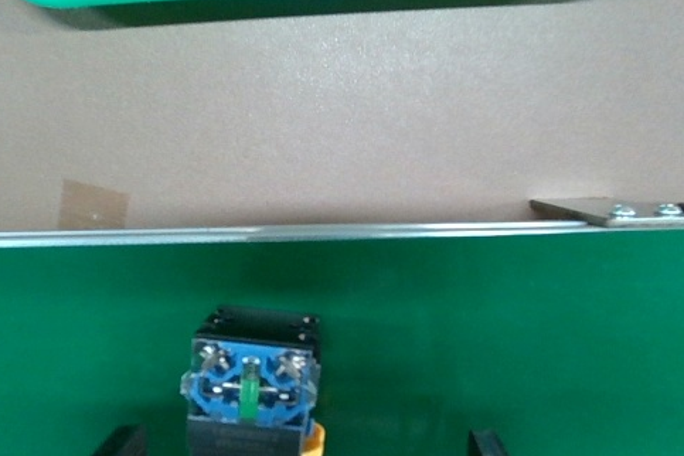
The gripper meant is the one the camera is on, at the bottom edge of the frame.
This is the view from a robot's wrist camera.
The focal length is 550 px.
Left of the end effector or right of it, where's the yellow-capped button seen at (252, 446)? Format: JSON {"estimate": "left"}
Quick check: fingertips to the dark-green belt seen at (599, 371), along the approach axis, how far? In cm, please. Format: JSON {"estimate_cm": 1.2}
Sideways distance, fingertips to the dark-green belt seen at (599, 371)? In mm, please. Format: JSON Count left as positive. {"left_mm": -92}
